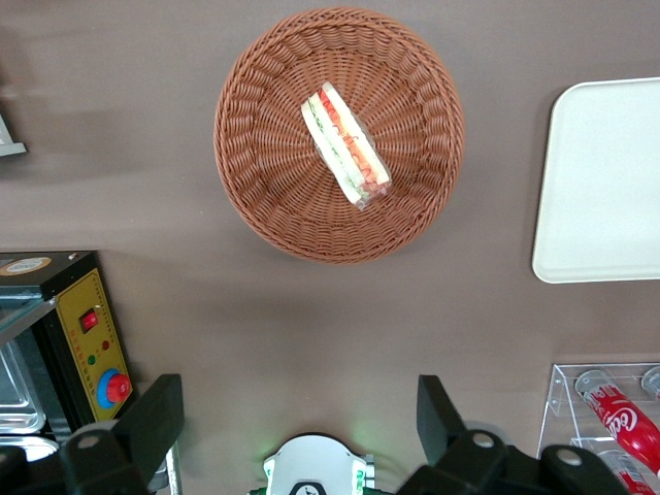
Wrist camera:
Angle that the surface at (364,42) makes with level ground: 63°
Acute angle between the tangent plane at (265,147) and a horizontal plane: 6°
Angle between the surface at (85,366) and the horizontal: 89°
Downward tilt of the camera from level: 68°
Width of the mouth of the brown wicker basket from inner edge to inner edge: 10.8 inches
